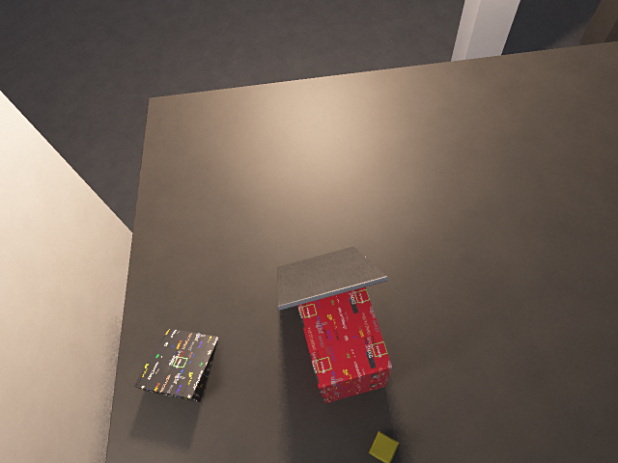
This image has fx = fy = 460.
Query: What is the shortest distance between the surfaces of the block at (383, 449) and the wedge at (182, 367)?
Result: about 0.19 metres
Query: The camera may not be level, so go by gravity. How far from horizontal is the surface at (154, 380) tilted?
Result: about 23 deg
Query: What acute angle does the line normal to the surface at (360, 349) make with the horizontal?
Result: about 90 deg
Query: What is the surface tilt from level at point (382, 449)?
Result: about 0 deg
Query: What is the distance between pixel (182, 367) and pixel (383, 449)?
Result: about 0.23 metres
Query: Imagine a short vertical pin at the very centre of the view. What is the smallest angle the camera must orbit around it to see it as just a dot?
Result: about 28 deg
